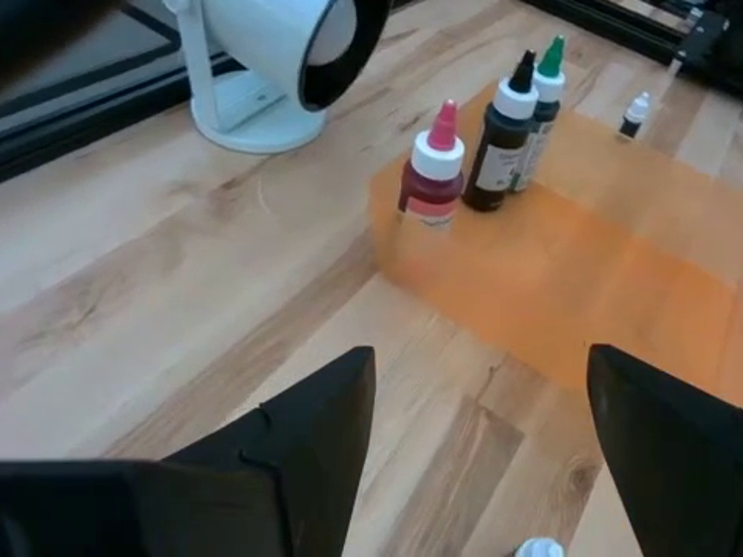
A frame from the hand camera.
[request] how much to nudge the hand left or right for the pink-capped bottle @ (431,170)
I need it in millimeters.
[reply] About 15 mm left.
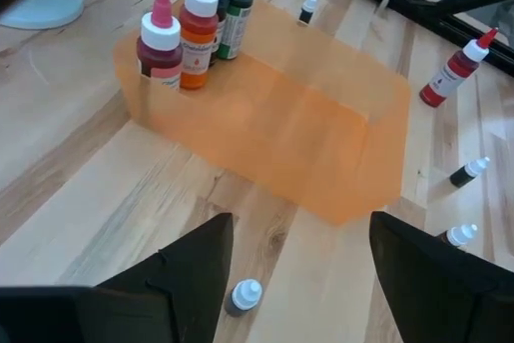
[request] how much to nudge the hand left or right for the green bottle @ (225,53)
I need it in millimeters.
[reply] About 69 mm left.
